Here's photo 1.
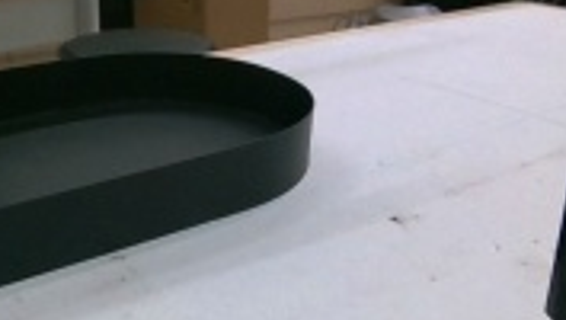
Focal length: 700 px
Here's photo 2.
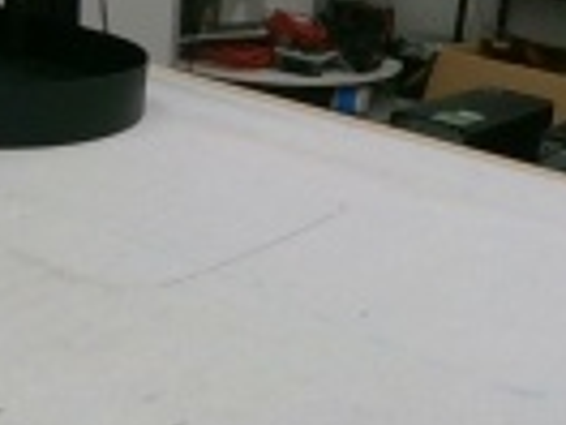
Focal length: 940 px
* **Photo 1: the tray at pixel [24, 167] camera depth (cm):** 32.0
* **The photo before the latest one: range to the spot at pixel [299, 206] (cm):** 30.2
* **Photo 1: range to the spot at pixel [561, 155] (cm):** 37.3
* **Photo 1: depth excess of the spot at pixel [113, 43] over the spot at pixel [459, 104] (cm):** 89.5
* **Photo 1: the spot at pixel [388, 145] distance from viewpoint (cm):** 37.3
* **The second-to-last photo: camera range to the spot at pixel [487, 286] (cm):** 25.4
